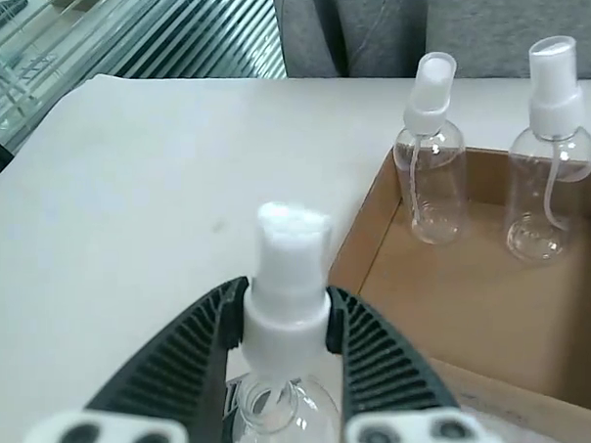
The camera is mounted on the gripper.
If I'm looking through this camera, how far away is the spot at (x=305, y=332)? Measure in cm.
Around 12.0 centimetres

does the spot at (x=421, y=284) exceed 50 centimetres in distance from the camera
Yes or no?
No

Can you tell if the spot at (x=351, y=178) is closer to the camera than the spot at (x=458, y=261)? Yes or no?
No

Assess if the spot at (x=546, y=273) is at a larger distance from the camera than the spot at (x=133, y=130). Yes or no?
No

what depth is the spot at (x=54, y=118) at
Measure in cm.
Around 62.4 centimetres

Estimate how far the spot at (x=421, y=284) lies from the spot at (x=54, y=118) in the physical scene. Measure in cm.
Around 56.6 centimetres

